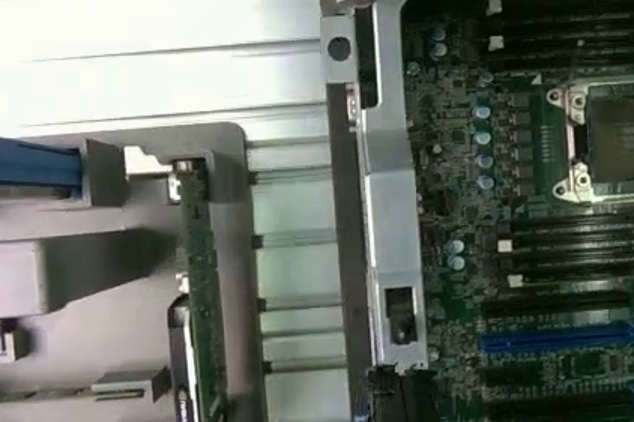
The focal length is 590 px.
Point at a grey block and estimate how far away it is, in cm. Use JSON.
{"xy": [32, 277], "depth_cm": 22.1}
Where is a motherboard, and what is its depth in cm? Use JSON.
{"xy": [633, 191], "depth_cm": 34.9}
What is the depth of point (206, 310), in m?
0.307
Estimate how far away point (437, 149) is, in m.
0.338
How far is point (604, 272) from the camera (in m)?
0.349
